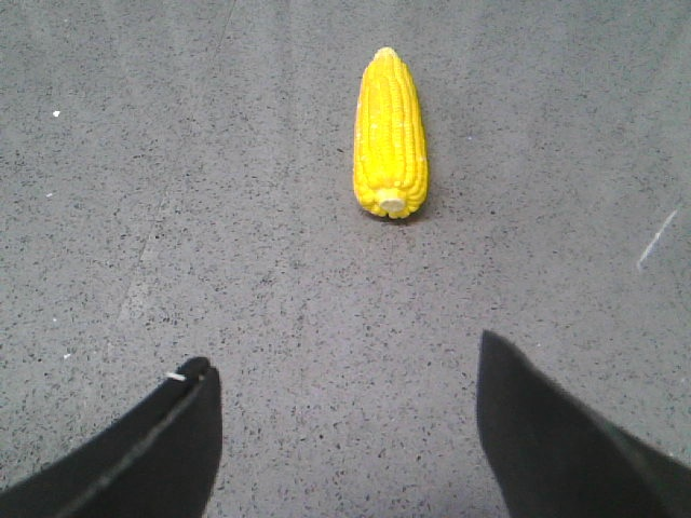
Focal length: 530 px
Would you mind estimating how wide the corn is (mm)? A rough figure will do. Format: JSON Answer: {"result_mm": 49}
Depth of the corn from the viewer (mm)? A rough figure will do. Format: JSON Answer: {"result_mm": 355}
